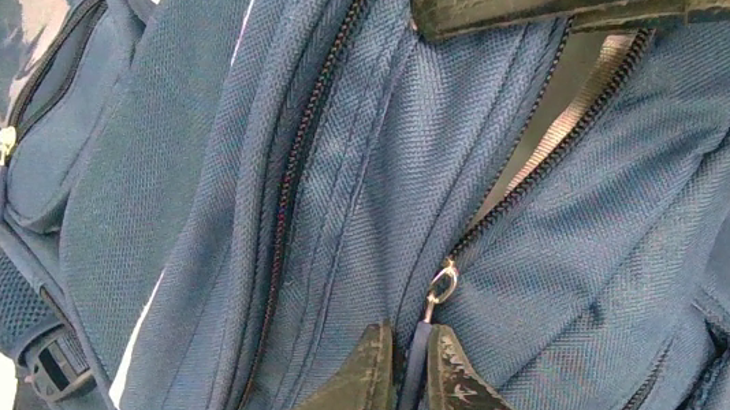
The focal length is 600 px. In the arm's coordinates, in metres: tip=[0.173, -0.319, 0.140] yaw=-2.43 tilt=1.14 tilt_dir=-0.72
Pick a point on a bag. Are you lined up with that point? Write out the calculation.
Bag: pixel (254, 168)
Going straight down, the gripper lands at: (494, 369)
Error right in the picture ≈ -0.028 m
Error up in the picture ≈ 0.036 m
Picture right, in the arm's axes = (cos(yaw), sin(yaw)) = (cos(-2.43), sin(-2.43)) = (-0.757, -0.653)
Picture up, in the arm's axes = (-sin(yaw), cos(yaw)) = (0.653, -0.757)
Move = error right × picture right + error up × picture up = -0.028 × (-0.757, -0.653) + 0.036 × (0.653, -0.757) = (0.045, -0.009) m
Goal = tip + move = (0.173, -0.319) + (0.045, -0.009) = (0.218, -0.328) m
Length of the move = √(0.045² + (-0.009)²) = 0.046 m
Lined up (within 0.02 m)? 0.046 ≥ 0.02, so no
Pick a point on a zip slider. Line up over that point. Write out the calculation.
Zip slider: pixel (6, 138)
Going straight down, the gripper lands at: (494, 369)
Error right in the picture ≈ -0.224 m
Error up in the picture ≈ 0.109 m
Picture right, in the arm's axes = (cos(yaw), sin(yaw)) = (cos(-2.43), sin(-2.43)) = (-0.757, -0.653)
Picture up, in the arm's axes = (-sin(yaw), cos(yaw)) = (0.653, -0.757)
Move = error right × picture right + error up × picture up = -0.224 × (-0.757, -0.653) + 0.109 × (0.653, -0.757) = (0.241, 0.064) m
Goal = tip + move = (0.173, -0.319) + (0.241, 0.064) = (0.414, -0.255) m
Length of the move = √(0.241² + 0.064²) = 0.249 m
Lined up to begin with (within 0.02 m)? 0.249 ≥ 0.02, so no
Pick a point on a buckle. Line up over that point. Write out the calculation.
Buckle: pixel (58, 373)
Going straight down, the gripper lands at: (494, 369)
Error right in the picture ≈ -0.220 m
Error up in the picture ≈ -0.001 m
Picture right, in the arm's axes = (cos(yaw), sin(yaw)) = (cos(-2.43), sin(-2.43)) = (-0.757, -0.653)
Picture up, in the arm's axes = (-sin(yaw), cos(yaw)) = (0.653, -0.757)
Move = error right × picture right + error up × picture up = -0.220 × (-0.757, -0.653) + (-0.001) × (0.653, -0.757) = (0.166, 0.144) m
Goal = tip + move = (0.173, -0.319) + (0.166, 0.144) = (0.339, -0.175) m
Length of the move = √(0.166² + 0.144²) = 0.220 m
Lined up to begin with (within 0.02 m)? 0.220 ≥ 0.02, so no
